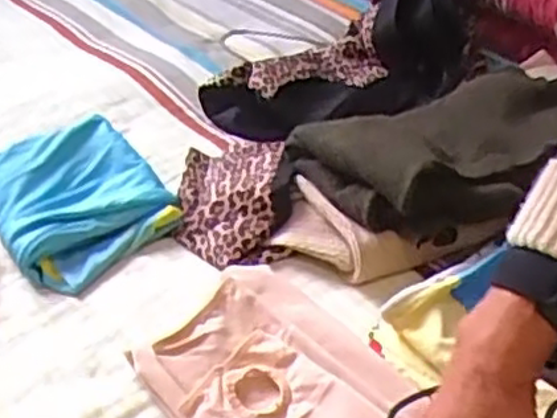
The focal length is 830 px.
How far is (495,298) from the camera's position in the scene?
0.432m

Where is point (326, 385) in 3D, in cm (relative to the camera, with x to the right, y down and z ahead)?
(3.3, 12.3, 57.9)

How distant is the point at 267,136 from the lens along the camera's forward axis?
88.8 cm

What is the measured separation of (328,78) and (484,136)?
0.677 ft

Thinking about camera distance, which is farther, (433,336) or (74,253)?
(74,253)

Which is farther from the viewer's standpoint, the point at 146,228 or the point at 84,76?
the point at 84,76

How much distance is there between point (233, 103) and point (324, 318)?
1.109 ft

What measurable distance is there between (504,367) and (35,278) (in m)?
0.456

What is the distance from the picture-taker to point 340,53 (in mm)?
952

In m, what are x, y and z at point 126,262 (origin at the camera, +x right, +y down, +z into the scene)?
(-0.134, 0.047, 0.735)

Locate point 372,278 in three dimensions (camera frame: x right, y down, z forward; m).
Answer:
(0.079, 0.058, 0.699)

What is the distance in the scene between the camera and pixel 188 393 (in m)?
0.605

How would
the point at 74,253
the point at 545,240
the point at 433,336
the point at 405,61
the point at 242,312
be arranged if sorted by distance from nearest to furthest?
the point at 545,240
the point at 433,336
the point at 242,312
the point at 74,253
the point at 405,61

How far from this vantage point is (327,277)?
2.317ft

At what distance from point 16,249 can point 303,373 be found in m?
0.290

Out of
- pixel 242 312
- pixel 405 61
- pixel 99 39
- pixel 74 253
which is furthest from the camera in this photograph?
pixel 99 39

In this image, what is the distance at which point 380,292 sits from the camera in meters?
0.697

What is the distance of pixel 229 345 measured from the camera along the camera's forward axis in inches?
24.90

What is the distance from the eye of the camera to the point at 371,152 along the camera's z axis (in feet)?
2.252

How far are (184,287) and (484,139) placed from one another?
30.9cm

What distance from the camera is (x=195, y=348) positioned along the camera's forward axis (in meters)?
0.628

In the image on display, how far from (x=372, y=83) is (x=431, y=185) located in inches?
11.24

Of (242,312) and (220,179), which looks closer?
(242,312)
